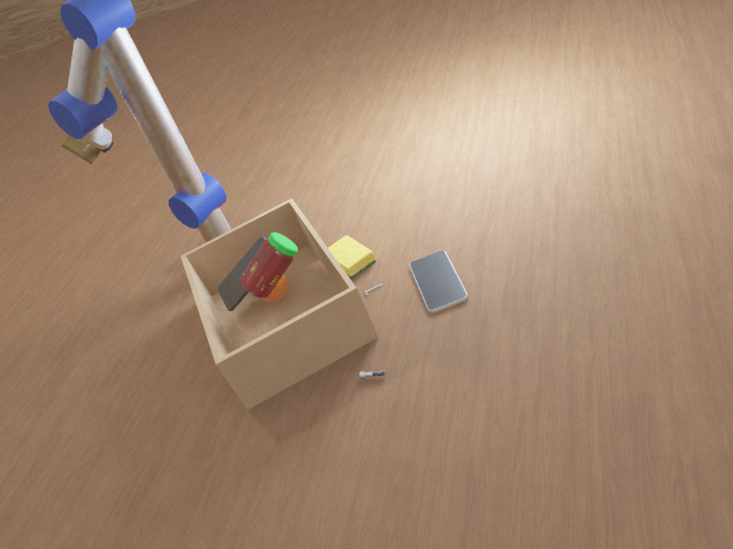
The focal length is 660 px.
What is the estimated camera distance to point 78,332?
1.508m

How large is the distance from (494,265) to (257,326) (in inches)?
18.57

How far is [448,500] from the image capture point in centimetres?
89.2

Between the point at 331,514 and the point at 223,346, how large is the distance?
394mm

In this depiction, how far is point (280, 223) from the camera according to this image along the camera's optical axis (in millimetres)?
1414

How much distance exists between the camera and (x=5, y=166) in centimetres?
257.9

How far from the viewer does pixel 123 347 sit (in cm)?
140.7

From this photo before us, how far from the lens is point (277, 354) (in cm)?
111.0

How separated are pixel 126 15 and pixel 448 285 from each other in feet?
2.431

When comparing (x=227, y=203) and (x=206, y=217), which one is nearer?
(x=206, y=217)

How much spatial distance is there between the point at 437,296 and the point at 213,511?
1.697 ft

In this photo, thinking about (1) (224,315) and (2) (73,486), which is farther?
(1) (224,315)

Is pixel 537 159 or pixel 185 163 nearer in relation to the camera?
pixel 185 163

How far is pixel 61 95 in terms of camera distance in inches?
47.99

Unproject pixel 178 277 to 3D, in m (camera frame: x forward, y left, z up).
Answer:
(1.546, 0.439, -0.007)

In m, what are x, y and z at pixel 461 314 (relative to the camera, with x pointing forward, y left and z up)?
(1.151, -0.164, -0.069)

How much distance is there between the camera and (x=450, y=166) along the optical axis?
5.001 ft
